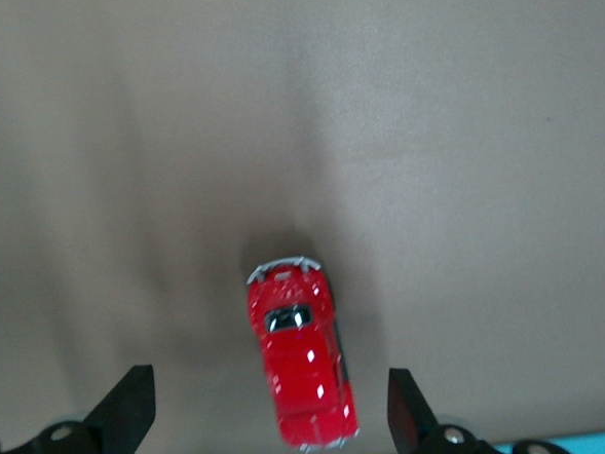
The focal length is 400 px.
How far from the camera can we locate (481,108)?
20.7 centimetres

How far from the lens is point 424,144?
0.21m

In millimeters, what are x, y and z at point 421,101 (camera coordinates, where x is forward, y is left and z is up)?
(207, -62, 65)

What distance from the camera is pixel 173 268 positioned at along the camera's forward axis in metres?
0.23

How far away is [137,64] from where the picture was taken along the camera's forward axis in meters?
0.21

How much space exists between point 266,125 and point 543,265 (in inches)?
6.76

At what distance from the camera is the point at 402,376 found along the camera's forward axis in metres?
0.14

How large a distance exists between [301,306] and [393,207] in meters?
0.07

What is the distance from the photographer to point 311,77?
0.21 metres

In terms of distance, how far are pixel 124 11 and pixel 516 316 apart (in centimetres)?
26.9

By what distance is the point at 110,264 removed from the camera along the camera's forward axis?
0.23 m

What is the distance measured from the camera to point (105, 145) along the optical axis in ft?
0.70

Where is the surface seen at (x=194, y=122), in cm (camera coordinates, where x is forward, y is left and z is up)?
(21.1, 5.7, 5.5)

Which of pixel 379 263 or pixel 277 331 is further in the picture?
pixel 379 263

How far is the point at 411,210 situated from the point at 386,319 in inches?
2.55

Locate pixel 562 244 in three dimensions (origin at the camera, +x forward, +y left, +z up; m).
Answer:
(0.219, -0.144, -0.010)

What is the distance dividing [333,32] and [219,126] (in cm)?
7.6

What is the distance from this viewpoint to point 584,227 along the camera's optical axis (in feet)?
0.71

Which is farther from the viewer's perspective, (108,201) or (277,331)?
(108,201)

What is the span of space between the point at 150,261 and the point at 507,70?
0.22 m
